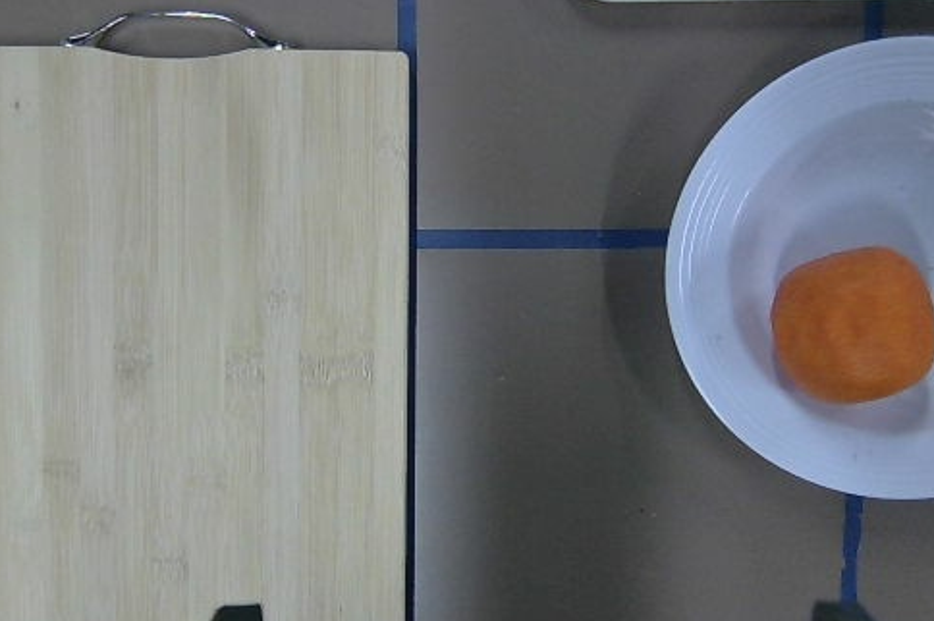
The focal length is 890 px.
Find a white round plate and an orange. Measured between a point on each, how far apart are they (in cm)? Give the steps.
White round plate: pixel (925, 147), depth ≈ 45.1 cm
Orange: pixel (851, 311), depth ≈ 42.2 cm
Gap across the image ≈ 9.6 cm
Depth gap = 45.1 - 42.2 = 2.9 cm
Straight-line distance = sqrt(gap across the image^2 + depth gap^2) = sqrt(9.6^2 + 2.9^2) = 10.0 cm
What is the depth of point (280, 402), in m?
0.454
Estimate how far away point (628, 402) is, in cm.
47.4
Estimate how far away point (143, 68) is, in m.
0.440
